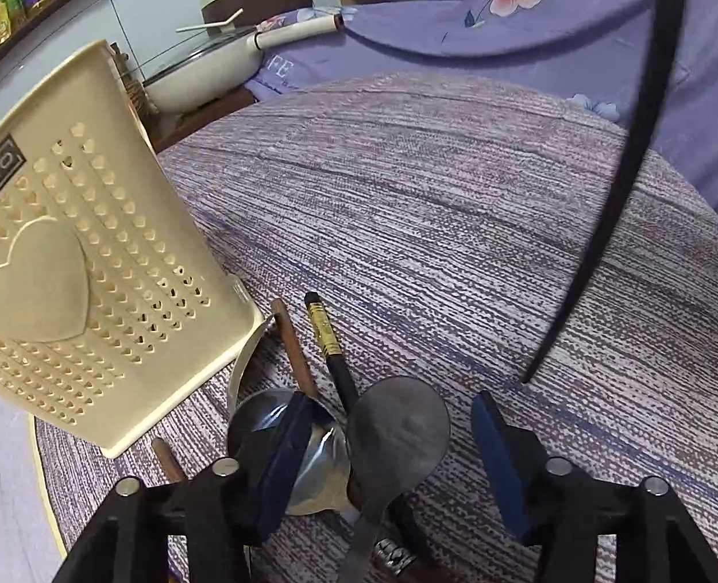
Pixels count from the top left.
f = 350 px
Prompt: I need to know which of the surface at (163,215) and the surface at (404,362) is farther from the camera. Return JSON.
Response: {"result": "surface at (404,362)"}

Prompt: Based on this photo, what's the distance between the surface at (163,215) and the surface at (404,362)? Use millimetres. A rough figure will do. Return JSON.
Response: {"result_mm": 114}

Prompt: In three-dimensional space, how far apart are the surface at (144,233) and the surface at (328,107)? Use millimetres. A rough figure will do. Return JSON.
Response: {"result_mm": 324}

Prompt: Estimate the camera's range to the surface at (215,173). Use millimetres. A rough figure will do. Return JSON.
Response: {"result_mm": 336}

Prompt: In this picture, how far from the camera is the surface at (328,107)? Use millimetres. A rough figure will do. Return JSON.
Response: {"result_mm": 372}

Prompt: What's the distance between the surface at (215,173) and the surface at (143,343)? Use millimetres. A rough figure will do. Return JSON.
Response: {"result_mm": 253}

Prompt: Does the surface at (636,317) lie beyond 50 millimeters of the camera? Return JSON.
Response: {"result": true}

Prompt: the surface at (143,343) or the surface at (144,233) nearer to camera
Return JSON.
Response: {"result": "surface at (144,233)"}

